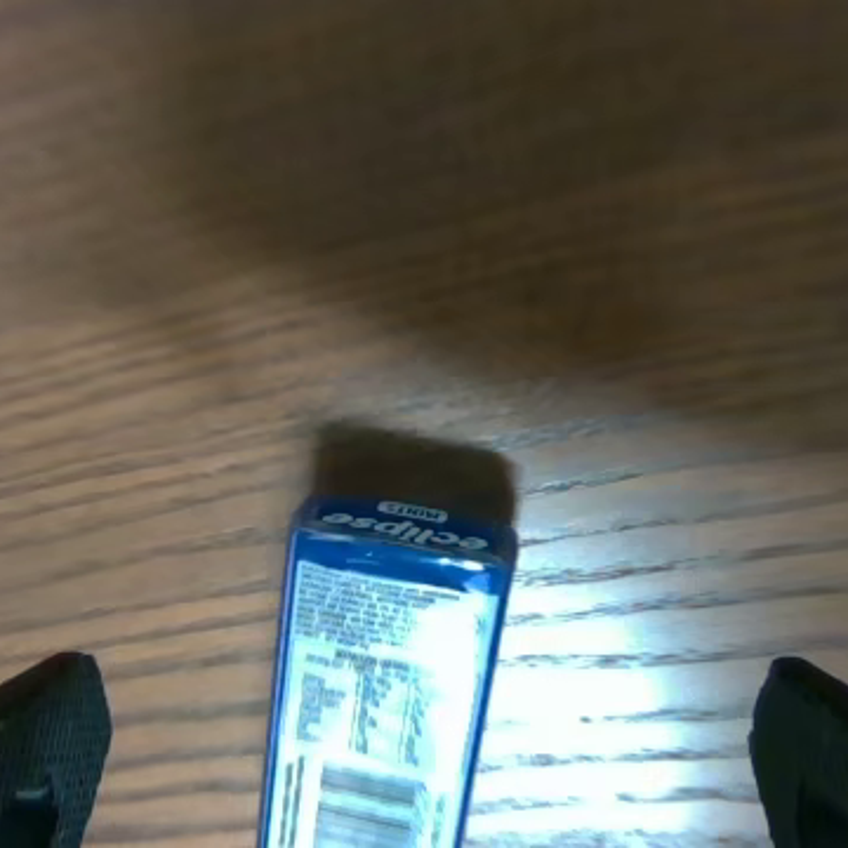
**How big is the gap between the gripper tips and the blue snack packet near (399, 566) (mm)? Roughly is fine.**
Approx. 35 mm.

